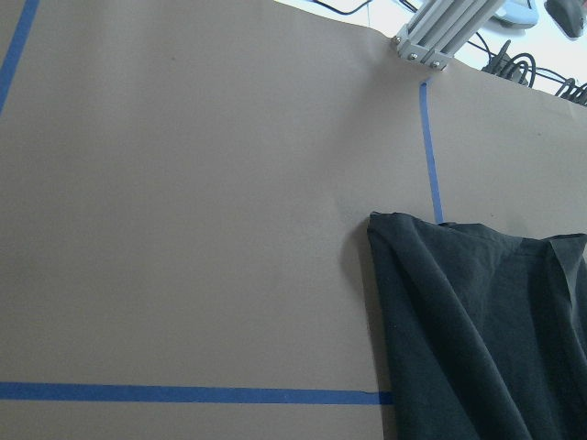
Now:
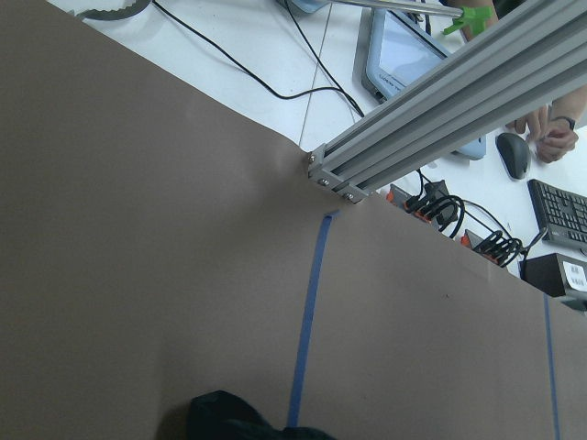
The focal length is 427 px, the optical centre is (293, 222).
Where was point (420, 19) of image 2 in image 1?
out of view
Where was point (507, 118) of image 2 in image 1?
out of view
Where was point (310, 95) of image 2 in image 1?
[367, 6]
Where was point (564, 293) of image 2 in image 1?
out of view
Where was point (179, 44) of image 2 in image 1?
out of view
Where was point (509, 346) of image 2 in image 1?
out of view
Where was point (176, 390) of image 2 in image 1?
[356, 216]
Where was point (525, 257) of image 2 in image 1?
out of view
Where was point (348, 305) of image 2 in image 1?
[458, 149]
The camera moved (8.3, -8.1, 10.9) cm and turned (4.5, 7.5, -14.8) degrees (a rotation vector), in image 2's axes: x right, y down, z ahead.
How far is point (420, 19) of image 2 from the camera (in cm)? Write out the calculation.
In image 1: out of view, so can't triangulate
Depth ≈ 86.1 cm
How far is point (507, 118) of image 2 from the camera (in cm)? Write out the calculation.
In image 1: out of view, so can't triangulate
Depth ≈ 31.5 cm
